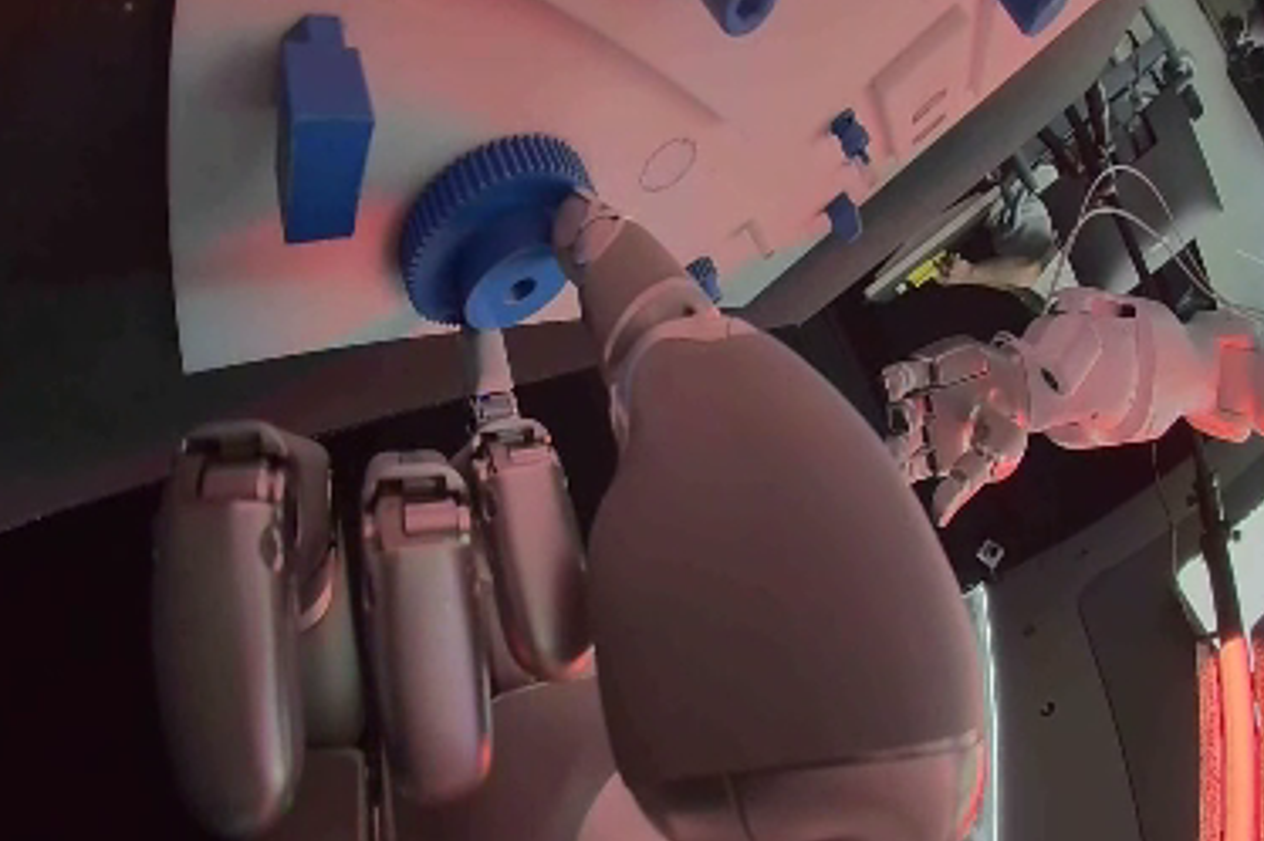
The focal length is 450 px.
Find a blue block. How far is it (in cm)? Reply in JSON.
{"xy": [322, 106], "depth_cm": 5.2}
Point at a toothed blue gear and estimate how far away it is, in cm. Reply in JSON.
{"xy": [474, 248], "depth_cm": 11.4}
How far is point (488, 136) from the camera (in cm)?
10.2
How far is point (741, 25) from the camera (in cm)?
7.0
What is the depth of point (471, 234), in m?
0.112
